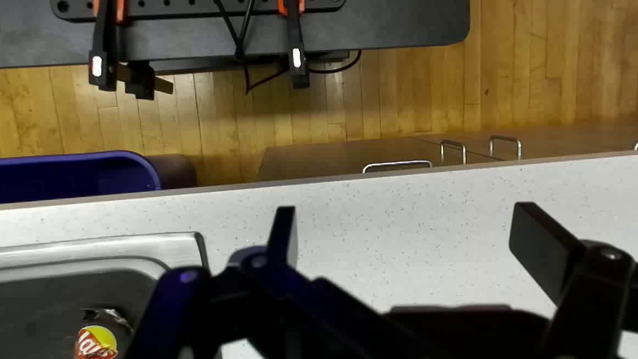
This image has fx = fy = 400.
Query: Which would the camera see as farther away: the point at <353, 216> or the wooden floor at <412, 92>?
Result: the wooden floor at <412, 92>
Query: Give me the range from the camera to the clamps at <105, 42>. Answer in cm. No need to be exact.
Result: 40 centimeters
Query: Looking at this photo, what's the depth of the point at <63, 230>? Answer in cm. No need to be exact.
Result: 44 centimeters
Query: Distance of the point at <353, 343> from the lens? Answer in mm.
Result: 78 millimeters
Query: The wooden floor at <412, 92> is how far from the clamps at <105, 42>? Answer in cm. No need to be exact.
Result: 109 centimeters
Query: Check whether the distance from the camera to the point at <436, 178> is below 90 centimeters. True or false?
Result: true
